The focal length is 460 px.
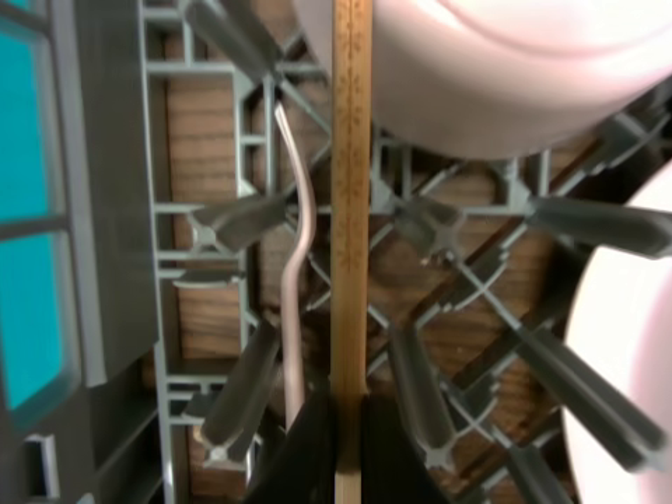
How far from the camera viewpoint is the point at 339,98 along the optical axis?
8.5 cm

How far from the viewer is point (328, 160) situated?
6.82 inches

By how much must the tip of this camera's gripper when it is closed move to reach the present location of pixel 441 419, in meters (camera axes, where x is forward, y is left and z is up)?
(0.020, -0.025, -0.008)

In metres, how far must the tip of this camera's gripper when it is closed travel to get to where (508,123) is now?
0.08

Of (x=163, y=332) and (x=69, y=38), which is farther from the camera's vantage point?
(x=163, y=332)

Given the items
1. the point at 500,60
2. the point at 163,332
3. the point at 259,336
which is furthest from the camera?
the point at 163,332

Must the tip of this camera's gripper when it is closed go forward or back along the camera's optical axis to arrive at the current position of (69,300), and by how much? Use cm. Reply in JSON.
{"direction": "forward", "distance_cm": 4.0}

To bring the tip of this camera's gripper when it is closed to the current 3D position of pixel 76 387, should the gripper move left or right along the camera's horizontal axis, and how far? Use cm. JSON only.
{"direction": "left", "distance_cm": 8.0}

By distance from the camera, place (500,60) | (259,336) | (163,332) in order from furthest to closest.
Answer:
(163,332) > (259,336) > (500,60)

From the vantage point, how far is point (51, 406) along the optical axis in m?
0.13

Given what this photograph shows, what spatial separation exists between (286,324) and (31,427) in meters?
0.08

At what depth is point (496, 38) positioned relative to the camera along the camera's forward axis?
0.301ft

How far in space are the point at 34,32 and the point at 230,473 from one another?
18.7cm

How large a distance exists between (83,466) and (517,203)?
6.78 inches

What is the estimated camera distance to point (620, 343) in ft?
0.53

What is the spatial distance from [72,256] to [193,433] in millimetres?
109

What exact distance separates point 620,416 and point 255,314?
0.13 metres

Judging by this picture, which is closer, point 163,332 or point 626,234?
point 626,234

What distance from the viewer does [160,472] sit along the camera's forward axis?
19.4 centimetres

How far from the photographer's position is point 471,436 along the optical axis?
202 mm

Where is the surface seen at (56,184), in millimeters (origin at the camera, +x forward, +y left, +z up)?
(129, 78, 19)

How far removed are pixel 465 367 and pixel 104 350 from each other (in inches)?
5.57

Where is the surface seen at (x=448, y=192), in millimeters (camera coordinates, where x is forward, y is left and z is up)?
(181, -45, 24)

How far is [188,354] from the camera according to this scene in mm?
202

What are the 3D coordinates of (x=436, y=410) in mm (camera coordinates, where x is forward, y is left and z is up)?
(119, -26, -42)

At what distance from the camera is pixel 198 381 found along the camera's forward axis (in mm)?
188
